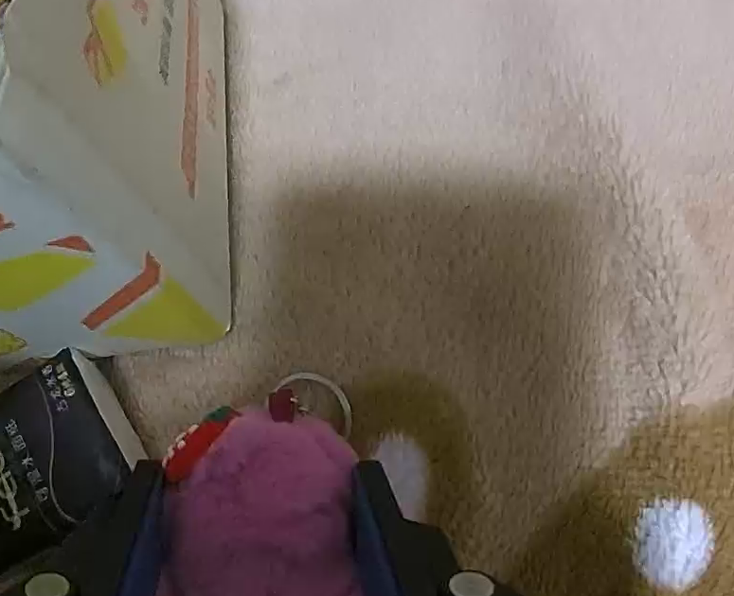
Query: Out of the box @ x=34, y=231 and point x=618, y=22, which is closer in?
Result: the box @ x=34, y=231
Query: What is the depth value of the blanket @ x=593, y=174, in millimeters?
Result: 164 mm
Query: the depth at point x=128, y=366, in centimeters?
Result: 16.3 cm
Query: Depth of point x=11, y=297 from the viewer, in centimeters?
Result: 11.1 cm
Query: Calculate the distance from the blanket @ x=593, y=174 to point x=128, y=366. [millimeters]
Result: 150 mm
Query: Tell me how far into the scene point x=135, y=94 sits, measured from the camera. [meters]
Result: 0.110 m
